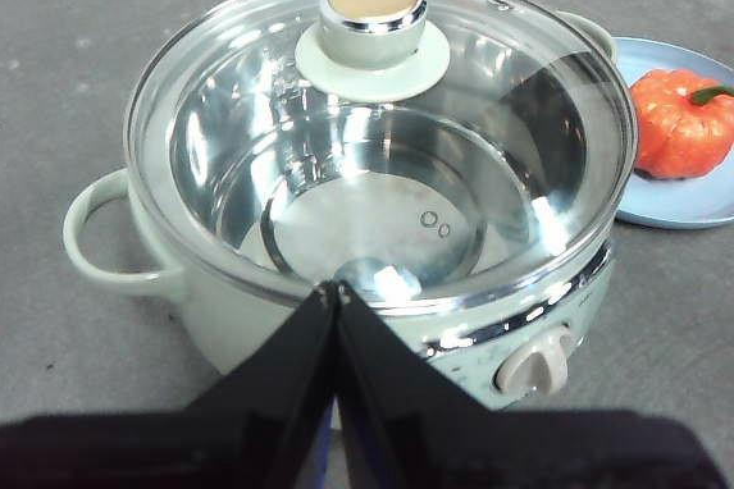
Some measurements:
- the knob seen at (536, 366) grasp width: 37 millimetres
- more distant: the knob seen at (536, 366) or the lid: the lid
